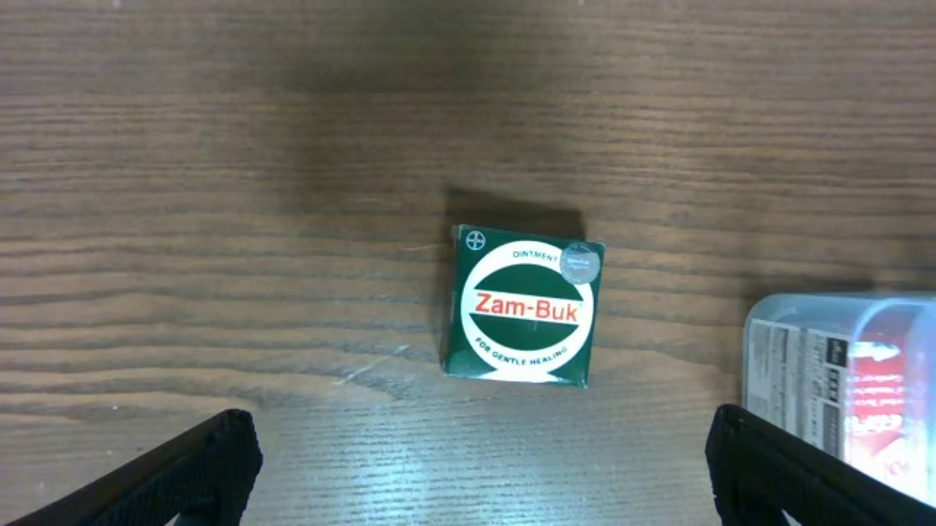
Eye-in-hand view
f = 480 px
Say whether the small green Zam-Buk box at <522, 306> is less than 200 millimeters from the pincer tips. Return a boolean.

True

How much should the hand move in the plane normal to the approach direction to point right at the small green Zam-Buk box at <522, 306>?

21 millimeters right, then 29 millimeters down

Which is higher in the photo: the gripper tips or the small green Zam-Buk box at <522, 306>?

The small green Zam-Buk box at <522, 306>

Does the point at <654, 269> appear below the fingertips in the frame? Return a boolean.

False

